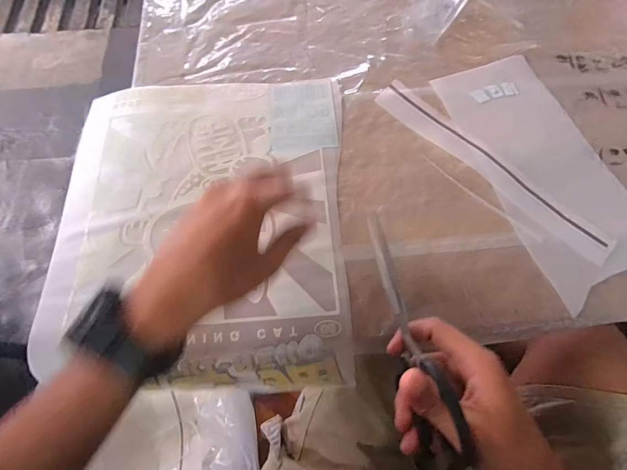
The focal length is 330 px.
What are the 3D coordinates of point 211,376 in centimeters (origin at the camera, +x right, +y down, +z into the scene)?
(-9.3, 12.9, 30.2)

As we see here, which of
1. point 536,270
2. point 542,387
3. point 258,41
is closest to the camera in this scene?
point 536,270

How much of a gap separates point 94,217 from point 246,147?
0.566 feet

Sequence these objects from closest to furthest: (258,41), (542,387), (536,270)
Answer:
(536,270), (542,387), (258,41)

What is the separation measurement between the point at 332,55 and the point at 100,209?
333 mm

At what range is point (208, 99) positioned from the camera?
394mm

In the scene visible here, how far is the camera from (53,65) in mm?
1499

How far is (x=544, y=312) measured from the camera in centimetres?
30.2

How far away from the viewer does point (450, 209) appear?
1.135 ft

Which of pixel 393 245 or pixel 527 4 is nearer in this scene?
pixel 393 245

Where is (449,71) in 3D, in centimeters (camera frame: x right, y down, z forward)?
(17.4, -20.9, 42.3)

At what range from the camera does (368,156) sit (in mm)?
372

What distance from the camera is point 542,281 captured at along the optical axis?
0.311 m

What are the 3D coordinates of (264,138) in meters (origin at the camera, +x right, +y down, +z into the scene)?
(-0.055, -0.110, 0.376)

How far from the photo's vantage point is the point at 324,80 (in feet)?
1.346

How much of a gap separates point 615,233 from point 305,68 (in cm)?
38.5

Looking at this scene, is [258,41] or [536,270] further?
[258,41]

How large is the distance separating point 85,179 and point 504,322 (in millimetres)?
445

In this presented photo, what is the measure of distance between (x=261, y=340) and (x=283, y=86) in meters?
0.300

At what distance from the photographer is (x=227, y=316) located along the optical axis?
0.295 m

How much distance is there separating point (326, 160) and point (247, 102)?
0.121m

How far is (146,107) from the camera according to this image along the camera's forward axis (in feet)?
1.281

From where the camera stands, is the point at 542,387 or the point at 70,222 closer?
the point at 70,222
